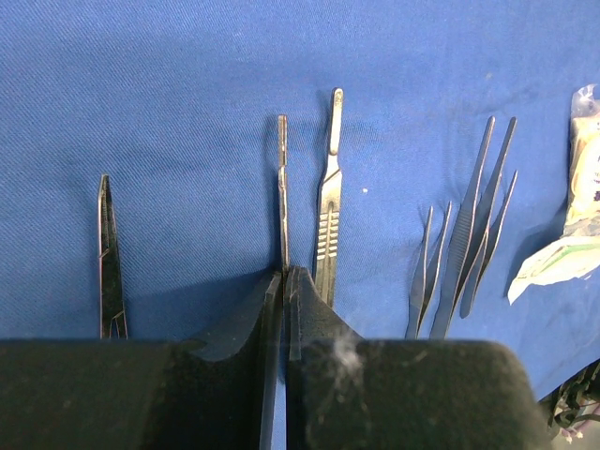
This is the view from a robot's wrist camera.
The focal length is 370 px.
Of the spot at pixel <472, 138> and the spot at pixel <551, 195>, the more remote from the camera is the spot at pixel <551, 195>.
Of the spot at pixel <224, 220> and the spot at pixel <494, 90>, the more remote from the camera is the spot at pixel <494, 90>.
Of the spot at pixel <127, 50> and the spot at pixel <577, 252>, the more remote from the camera is the spot at pixel <577, 252>.
The segment joining the spot at pixel <127, 50> and the spot at pixel <494, 90> has a length of 179 mm.
In this image, the depth of the spot at pixel <397, 14> is roughly 146 mm.
